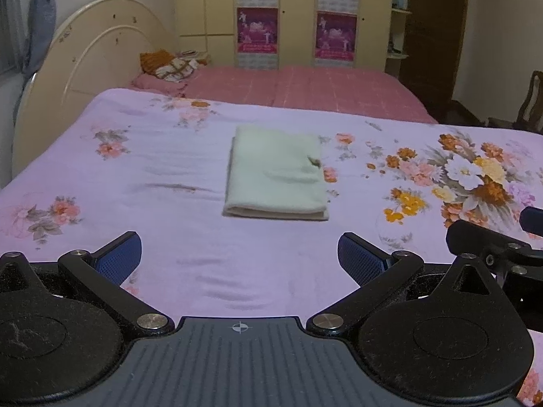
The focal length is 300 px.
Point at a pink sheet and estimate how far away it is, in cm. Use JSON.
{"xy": [299, 86], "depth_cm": 193.1}
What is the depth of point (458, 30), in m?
2.719
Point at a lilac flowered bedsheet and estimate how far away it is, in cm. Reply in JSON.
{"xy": [119, 173], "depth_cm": 62.8}
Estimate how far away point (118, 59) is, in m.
1.737
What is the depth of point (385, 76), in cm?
225.4
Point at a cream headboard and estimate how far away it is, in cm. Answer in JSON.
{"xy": [88, 65], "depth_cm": 142.4}
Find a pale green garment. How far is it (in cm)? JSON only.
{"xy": [275, 177], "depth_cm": 60.4}
